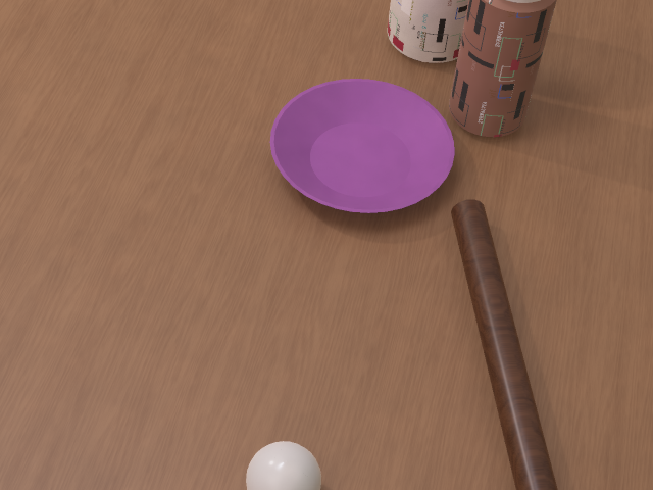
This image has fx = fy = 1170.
The camera sees the plate at pixel (362, 145) at a depth of 0.909 metres.
The depth of pixel (439, 466) is 0.743 metres.
The camera's distance to pixel (528, 36) comes out to 0.841 metres.
The camera's distance to pixel (194, 198) comes out to 0.871 metres.
The camera is separated from pixel (480, 203) by 0.852 metres.
The distance from the plate at pixel (362, 145) to pixel (194, 198) is 0.139 metres.
